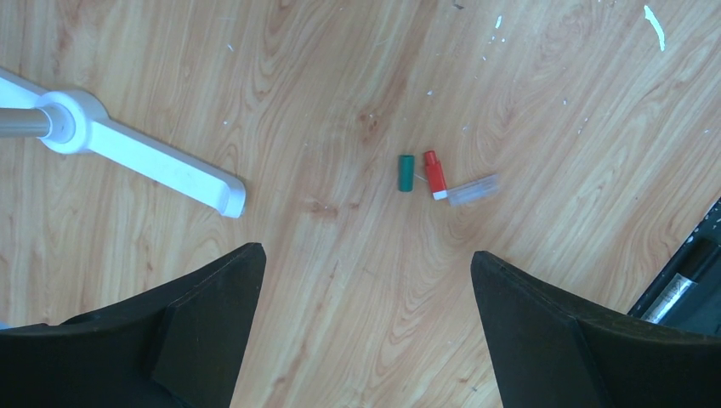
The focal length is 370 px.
How far to the left or right of where the gripper is pointing is the green cap? Use mm. A rough figure will do. Write numbers in words.
Answer:
Thirty-one millimetres right.
The green cap — how far ahead of the fingertips along the approach axis? Use mm. A rough figure will do. Write numbers in words.
Answer:
One hundred forty-five millimetres.
